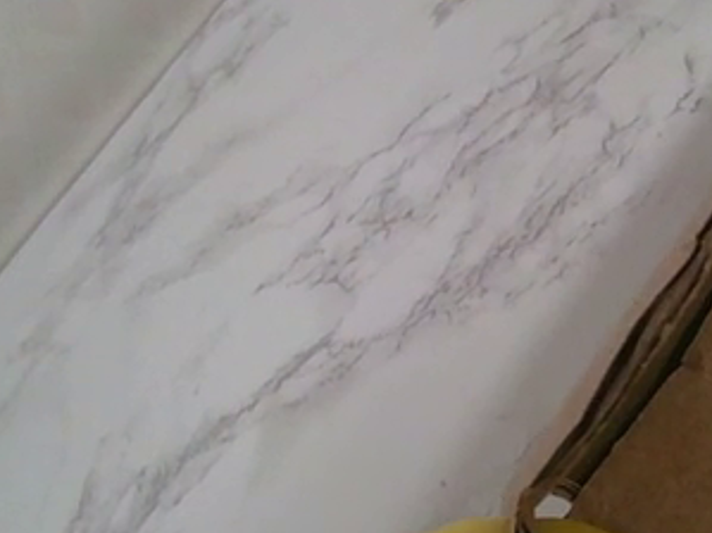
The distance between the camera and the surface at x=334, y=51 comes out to 0.485 metres.
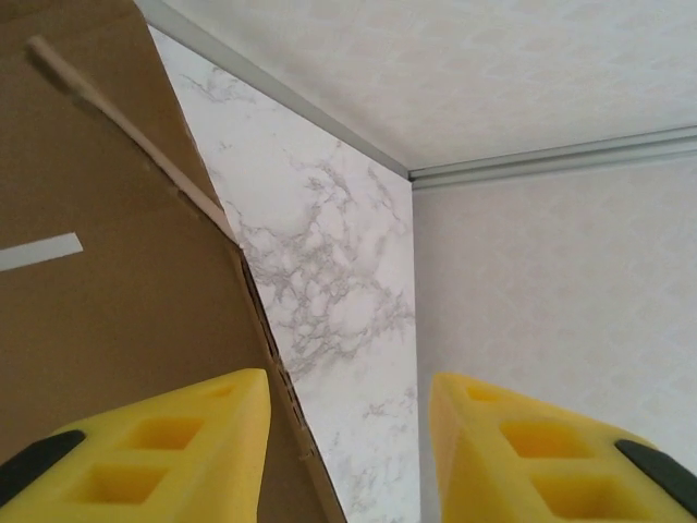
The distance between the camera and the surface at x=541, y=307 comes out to 0.682 metres.
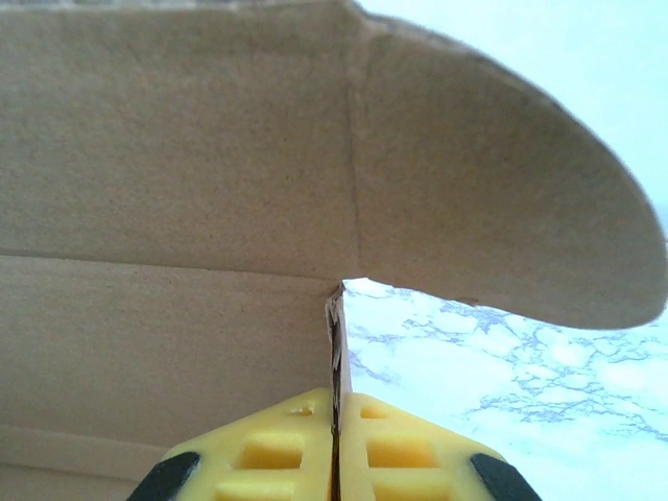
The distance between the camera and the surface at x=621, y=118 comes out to 0.429 metres.
